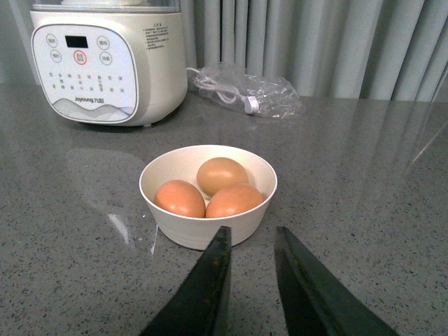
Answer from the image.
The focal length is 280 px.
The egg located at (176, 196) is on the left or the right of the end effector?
left
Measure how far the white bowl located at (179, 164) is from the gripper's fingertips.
0.196 meters
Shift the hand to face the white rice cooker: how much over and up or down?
left 0.160 meters and up 0.019 meters
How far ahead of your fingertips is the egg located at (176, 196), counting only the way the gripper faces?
0.111 meters
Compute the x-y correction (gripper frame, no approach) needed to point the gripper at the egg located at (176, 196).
left 0.047 meters and down 0.062 meters
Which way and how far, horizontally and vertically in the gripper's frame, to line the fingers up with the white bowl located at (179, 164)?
left 0.055 meters and down 0.067 meters
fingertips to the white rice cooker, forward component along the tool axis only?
0.314 meters
